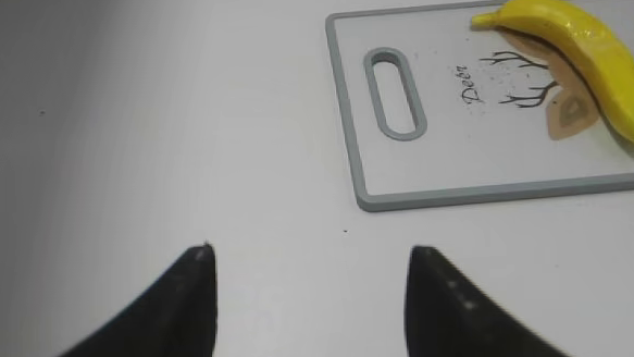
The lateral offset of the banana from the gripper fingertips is 23.9 cm right.
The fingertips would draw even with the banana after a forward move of 32.8 cm.
